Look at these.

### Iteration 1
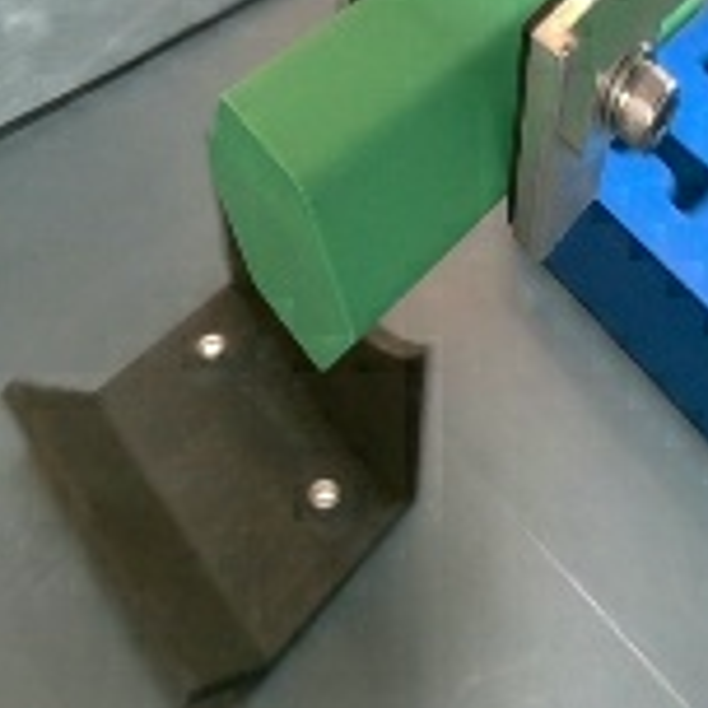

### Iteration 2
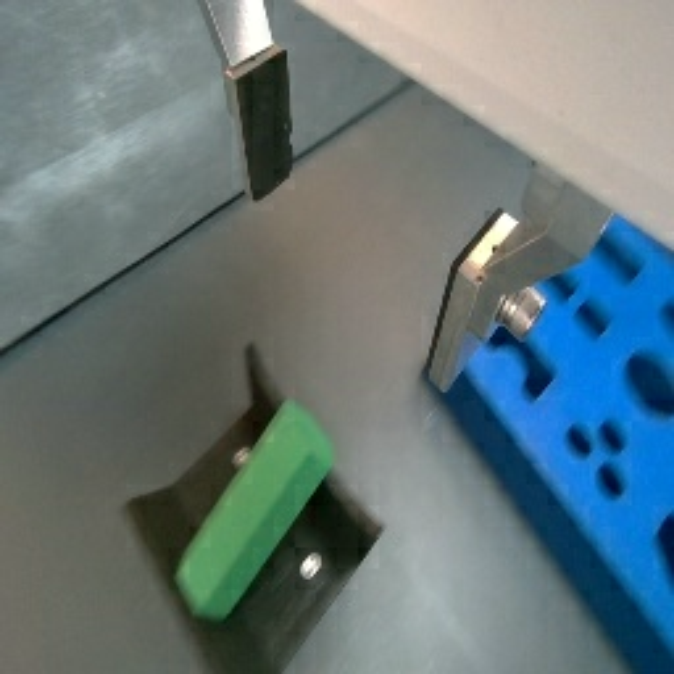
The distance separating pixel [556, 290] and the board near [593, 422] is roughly 98 mm.
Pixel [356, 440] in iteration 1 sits 305 mm from the camera.
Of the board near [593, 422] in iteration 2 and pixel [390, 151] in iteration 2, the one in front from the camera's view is the board near [593, 422] in iteration 2.
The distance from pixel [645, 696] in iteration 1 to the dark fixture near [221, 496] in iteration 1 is 168 mm.
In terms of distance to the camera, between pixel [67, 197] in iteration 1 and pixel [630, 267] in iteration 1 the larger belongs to pixel [67, 197] in iteration 1.
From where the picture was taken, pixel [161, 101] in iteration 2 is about 365 mm away.
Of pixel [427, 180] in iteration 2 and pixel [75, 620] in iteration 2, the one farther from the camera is pixel [427, 180] in iteration 2.
